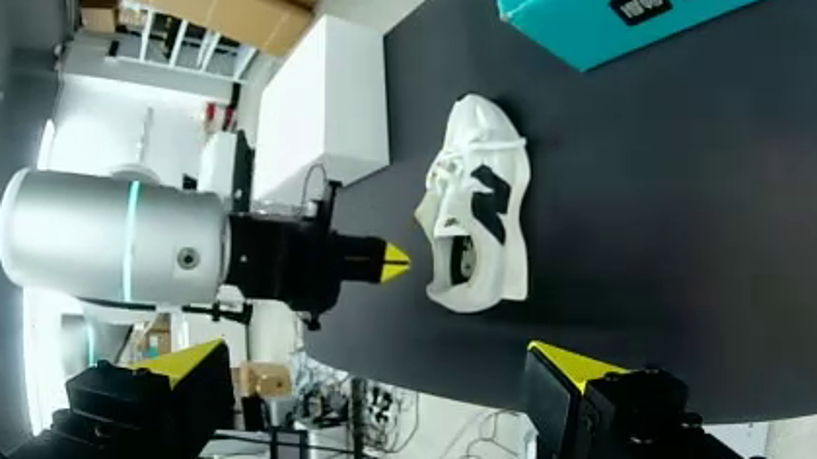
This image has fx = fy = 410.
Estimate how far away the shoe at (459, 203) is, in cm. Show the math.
Actual span ≈ 12.6 cm
Edges: (421, 202), (520, 205)
Span in pixels = √((520 - 421)² + (205 - 202)²) = 99 px
Distance from the camera = focal length · actual span / span in pixels = 410 · 12.6 / 99 = 52.2 cm
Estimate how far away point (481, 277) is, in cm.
46.4
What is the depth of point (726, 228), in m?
0.29
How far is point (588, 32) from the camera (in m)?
0.36
